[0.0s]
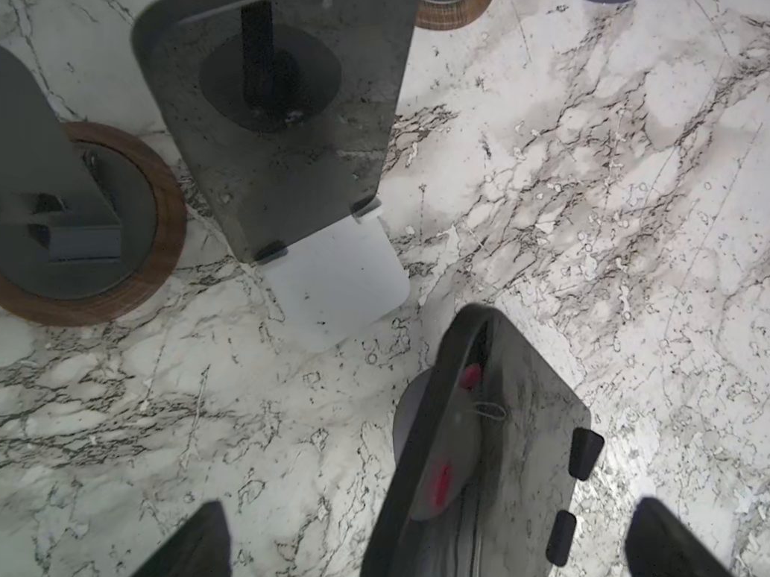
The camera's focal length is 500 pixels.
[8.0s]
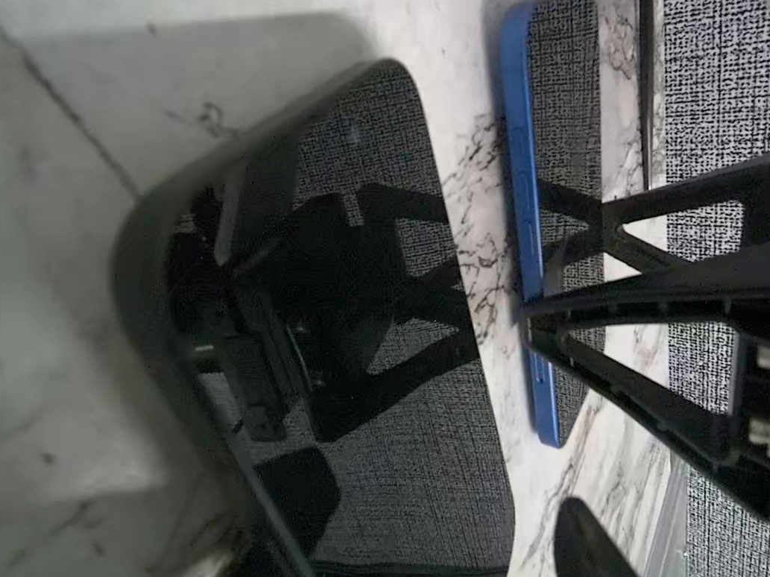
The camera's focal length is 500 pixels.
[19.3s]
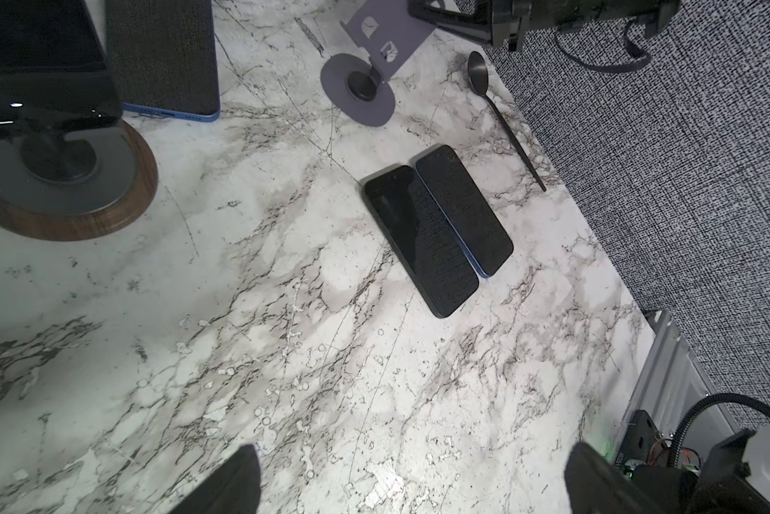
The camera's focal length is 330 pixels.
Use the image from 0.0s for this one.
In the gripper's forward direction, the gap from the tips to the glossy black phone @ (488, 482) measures 0.04 m.
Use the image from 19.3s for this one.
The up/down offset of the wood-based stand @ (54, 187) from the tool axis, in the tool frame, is 0.04 m up.
